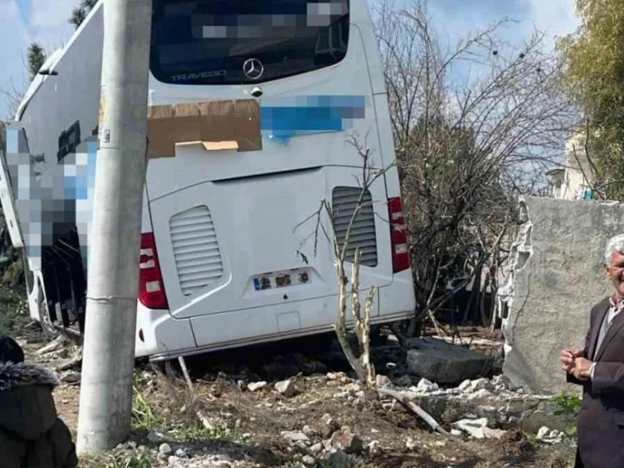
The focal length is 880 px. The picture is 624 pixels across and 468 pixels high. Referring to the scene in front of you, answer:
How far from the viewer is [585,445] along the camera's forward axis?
371 centimetres

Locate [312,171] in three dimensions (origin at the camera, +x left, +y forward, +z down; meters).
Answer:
(-0.01, 7.11, -0.50)

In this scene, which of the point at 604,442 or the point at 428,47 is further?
the point at 428,47

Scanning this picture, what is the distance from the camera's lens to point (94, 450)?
16.7 feet

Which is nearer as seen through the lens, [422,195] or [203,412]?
[203,412]

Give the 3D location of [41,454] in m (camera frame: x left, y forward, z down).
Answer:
(0.91, 2.93, 0.74)

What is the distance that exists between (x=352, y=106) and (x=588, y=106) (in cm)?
907

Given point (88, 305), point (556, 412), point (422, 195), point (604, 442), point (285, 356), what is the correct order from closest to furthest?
point (604, 442), point (88, 305), point (556, 412), point (285, 356), point (422, 195)

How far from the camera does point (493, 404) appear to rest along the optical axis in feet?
20.9

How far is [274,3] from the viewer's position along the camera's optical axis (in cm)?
706

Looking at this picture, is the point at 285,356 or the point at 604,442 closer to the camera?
the point at 604,442

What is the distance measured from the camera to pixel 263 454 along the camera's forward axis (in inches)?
207

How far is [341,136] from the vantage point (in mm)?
7104

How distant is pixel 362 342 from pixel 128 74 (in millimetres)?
2495

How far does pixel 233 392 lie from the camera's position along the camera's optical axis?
6660 millimetres

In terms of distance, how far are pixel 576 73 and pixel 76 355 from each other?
398 inches

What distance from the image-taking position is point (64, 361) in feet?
28.9

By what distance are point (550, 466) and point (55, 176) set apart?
17.6ft

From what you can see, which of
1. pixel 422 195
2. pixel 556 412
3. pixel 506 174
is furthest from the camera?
pixel 506 174

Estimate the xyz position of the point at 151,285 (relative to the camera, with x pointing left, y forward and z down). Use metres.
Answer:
(1.25, 6.80, 0.40)

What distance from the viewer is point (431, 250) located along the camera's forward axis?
919 centimetres

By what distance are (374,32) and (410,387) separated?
2.93 metres

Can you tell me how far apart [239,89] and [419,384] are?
272cm
